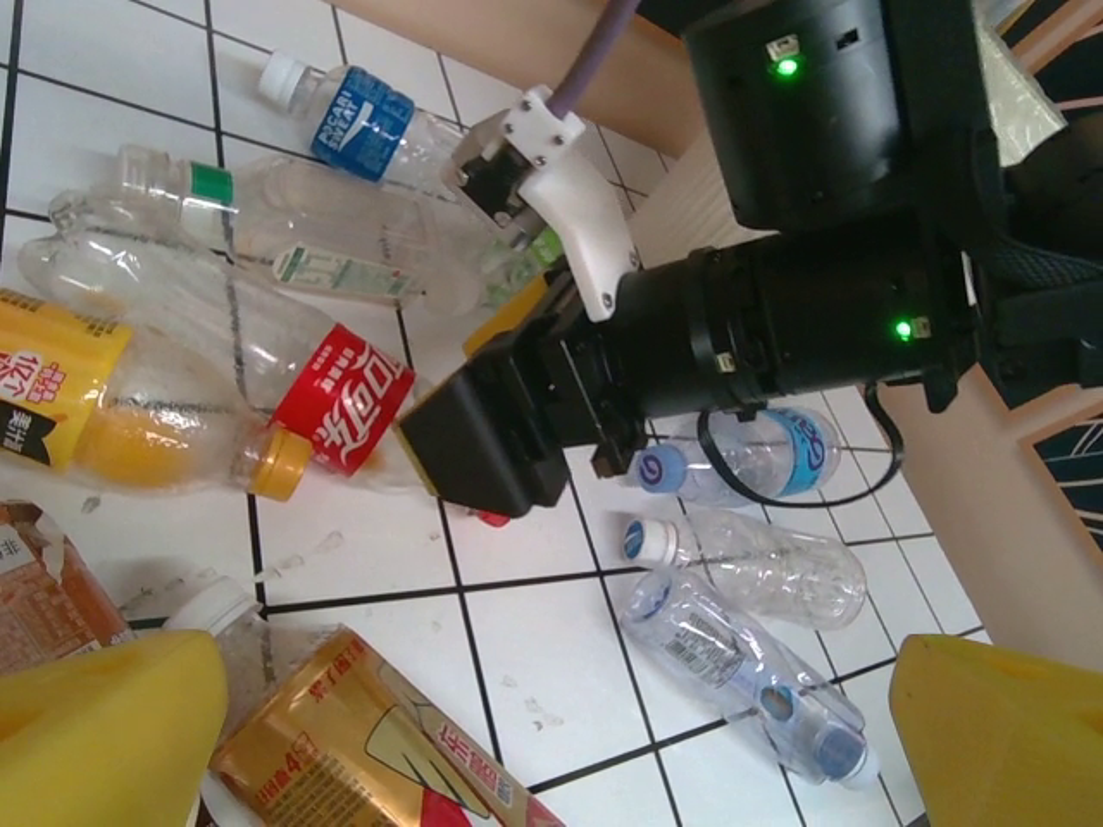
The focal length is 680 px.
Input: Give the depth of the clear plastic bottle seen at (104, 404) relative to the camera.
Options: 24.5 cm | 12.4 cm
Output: 24.5 cm
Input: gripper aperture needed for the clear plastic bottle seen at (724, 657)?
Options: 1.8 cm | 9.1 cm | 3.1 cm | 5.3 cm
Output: 5.3 cm
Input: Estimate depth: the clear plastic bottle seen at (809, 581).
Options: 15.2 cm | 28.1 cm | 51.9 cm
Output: 51.9 cm
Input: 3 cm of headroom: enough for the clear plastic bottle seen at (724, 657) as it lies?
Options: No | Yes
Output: No
